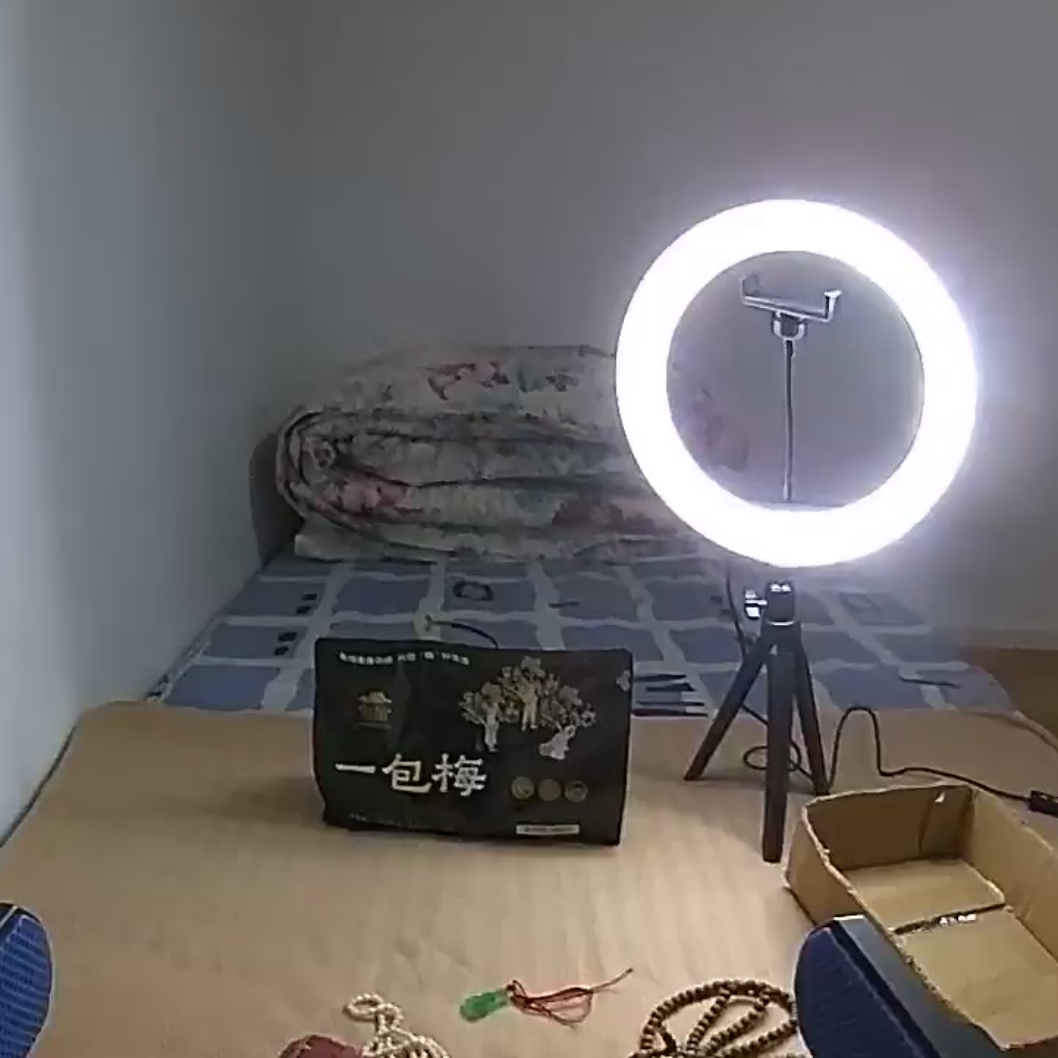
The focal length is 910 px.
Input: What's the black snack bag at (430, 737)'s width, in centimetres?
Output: About 14.2 cm across.
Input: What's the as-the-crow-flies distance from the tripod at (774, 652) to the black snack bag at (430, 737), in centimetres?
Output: About 26.8 cm, straight-line.
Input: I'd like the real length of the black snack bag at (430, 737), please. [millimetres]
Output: About 235 mm.
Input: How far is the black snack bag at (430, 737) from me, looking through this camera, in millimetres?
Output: The black snack bag at (430, 737) sits about 668 mm away.
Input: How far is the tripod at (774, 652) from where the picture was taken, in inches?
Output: Somewhere near 25.4 in.
